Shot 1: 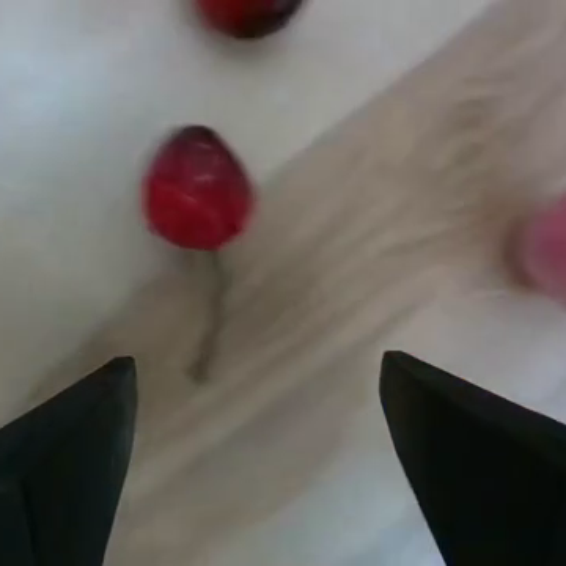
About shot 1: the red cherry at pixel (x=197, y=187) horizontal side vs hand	left
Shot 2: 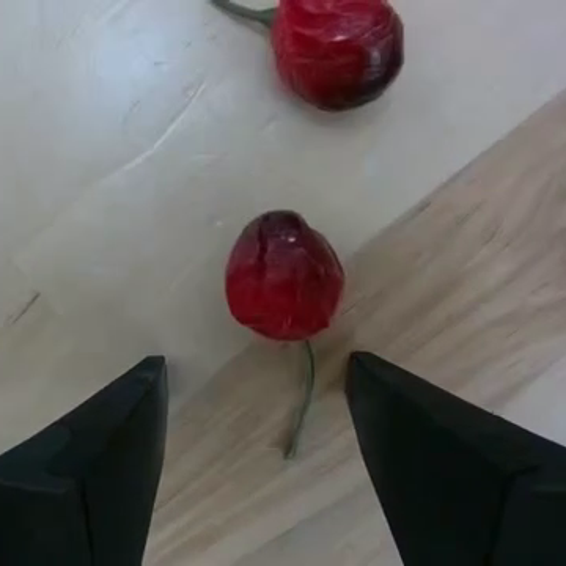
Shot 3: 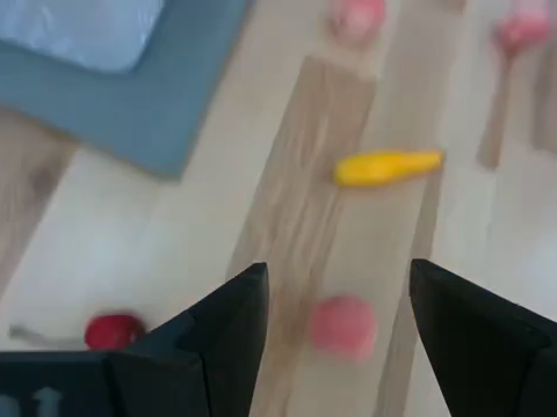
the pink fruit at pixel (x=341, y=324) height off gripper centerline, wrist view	down by 5.3 centimeters
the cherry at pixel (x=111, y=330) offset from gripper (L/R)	left by 9.1 centimeters
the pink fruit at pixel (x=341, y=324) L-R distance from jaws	right by 0.8 centimeters
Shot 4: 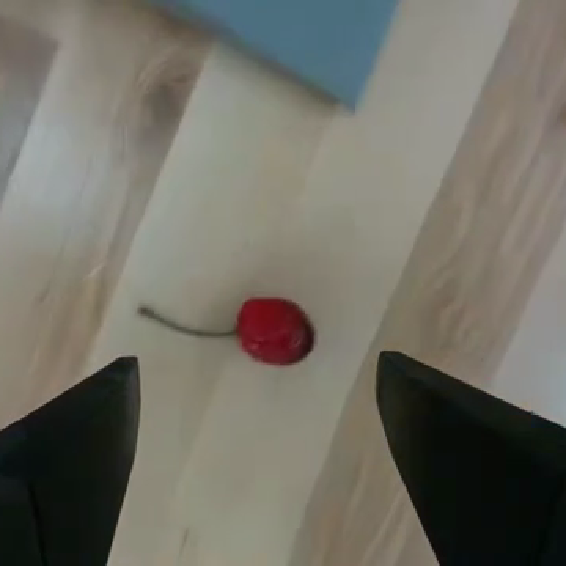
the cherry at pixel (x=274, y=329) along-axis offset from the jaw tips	4.8 centimeters
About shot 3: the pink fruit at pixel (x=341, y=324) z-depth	17.4 centimeters
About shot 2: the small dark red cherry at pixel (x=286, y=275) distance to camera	9.0 centimeters
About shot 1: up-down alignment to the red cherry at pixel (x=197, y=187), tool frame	up by 4.0 centimeters
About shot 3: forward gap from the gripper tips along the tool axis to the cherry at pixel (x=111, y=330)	3.4 centimeters
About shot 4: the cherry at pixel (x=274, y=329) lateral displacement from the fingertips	right by 1.0 centimeters
